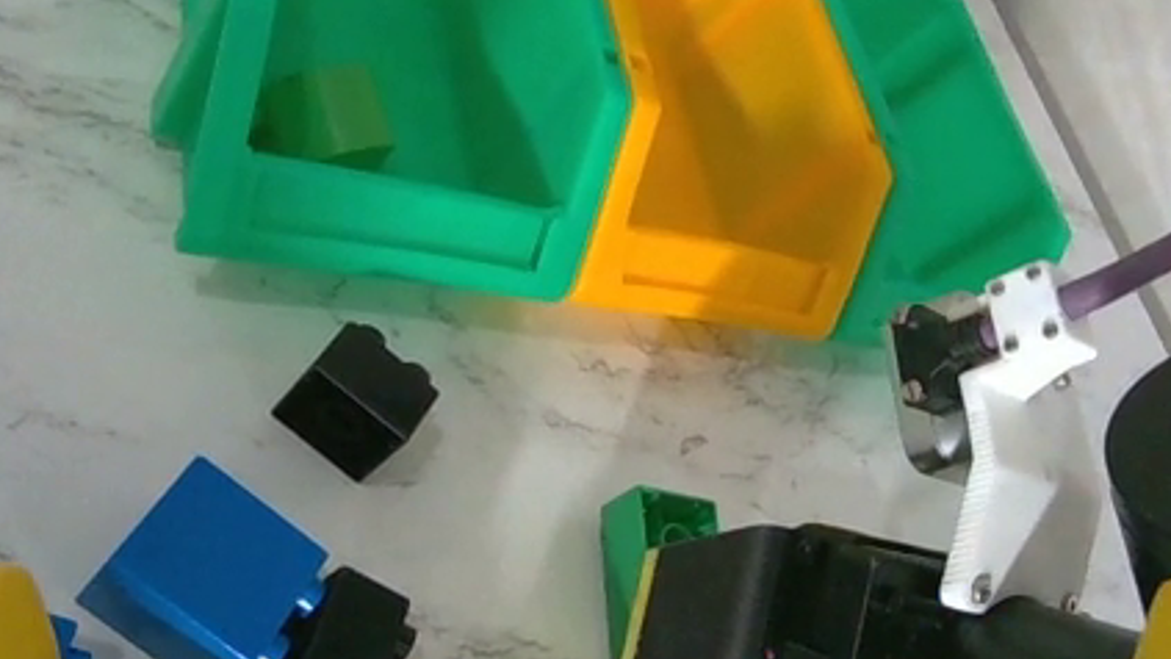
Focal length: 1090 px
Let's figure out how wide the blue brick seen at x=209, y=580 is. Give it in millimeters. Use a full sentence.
The real-world width of the blue brick seen at x=209, y=580 is close to 41 mm.
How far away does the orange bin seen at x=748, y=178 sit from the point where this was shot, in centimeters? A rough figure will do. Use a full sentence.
The estimated depth of the orange bin seen at x=748, y=178 from the camera is 44 cm.
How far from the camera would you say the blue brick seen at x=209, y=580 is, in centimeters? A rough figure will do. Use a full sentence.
The camera is separated from the blue brick seen at x=209, y=580 by 23 cm.
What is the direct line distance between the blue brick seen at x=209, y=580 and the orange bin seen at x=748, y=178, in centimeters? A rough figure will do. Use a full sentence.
The orange bin seen at x=748, y=178 lies at a distance from the blue brick seen at x=209, y=580 of about 28 cm.
